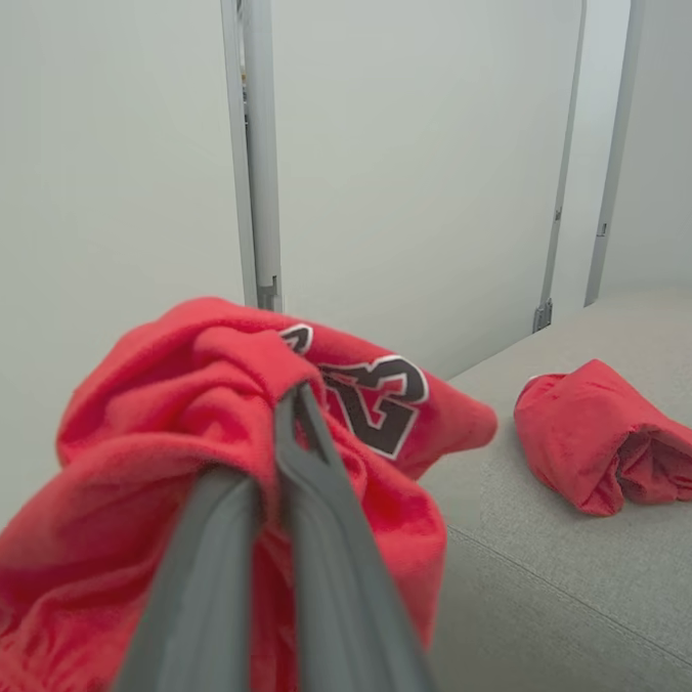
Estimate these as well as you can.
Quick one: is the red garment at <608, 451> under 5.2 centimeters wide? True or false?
false
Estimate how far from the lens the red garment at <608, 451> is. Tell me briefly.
The depth of the red garment at <608, 451> is 43.3 centimeters.
